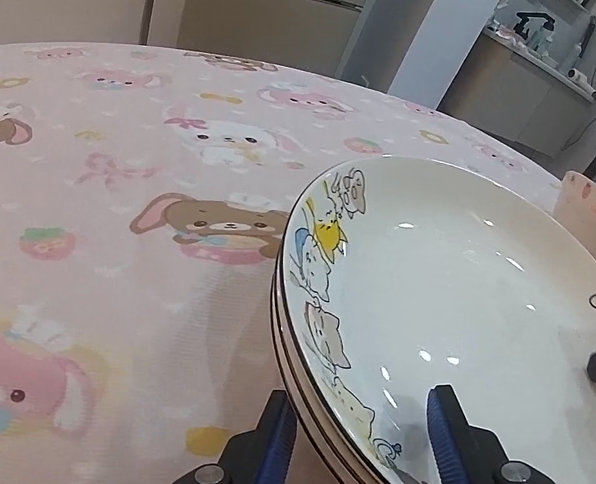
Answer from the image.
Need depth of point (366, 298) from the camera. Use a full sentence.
The camera's distance to point (366, 298) comes out to 15.7 cm.
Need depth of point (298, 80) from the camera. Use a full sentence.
The camera's distance to point (298, 80) comes out to 38.7 cm.
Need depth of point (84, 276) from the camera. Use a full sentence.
The camera's distance to point (84, 276) comes out to 15.5 cm.
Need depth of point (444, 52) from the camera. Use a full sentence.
The camera's distance to point (444, 52) comes out to 126.8 cm.
